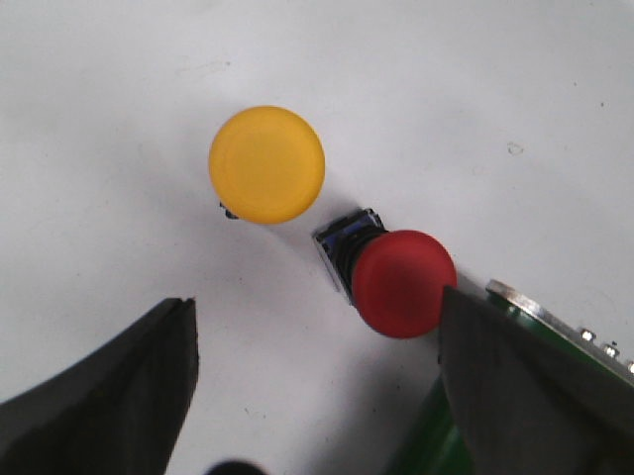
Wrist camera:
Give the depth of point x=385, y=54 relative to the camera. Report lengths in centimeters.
24.3 centimeters
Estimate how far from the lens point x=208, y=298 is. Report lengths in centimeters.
23.3 centimeters
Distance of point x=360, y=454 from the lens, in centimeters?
25.2 centimeters
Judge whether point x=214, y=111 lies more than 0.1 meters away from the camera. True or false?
true
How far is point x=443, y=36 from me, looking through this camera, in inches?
9.7 inches
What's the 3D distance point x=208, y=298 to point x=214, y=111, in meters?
0.089 meters
